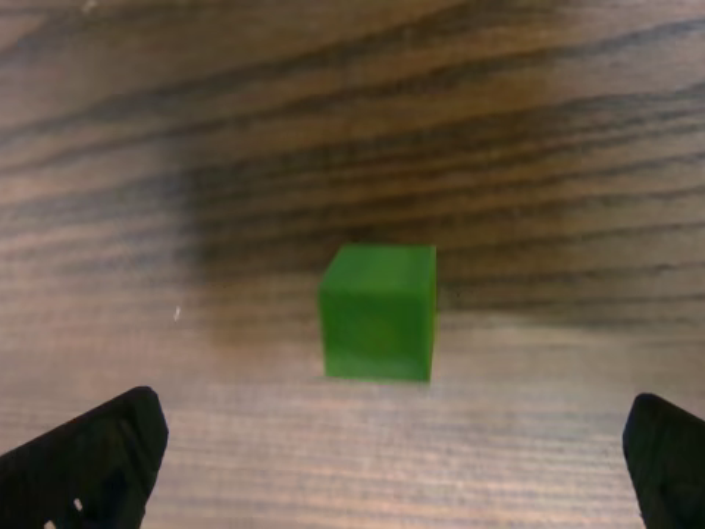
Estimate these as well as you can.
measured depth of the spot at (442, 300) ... 134 millimeters.
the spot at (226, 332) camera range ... 153 millimeters.
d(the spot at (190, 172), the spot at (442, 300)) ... 78 millimeters.
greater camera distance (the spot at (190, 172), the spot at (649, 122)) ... The spot at (190, 172).
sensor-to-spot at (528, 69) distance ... 108 millimeters.
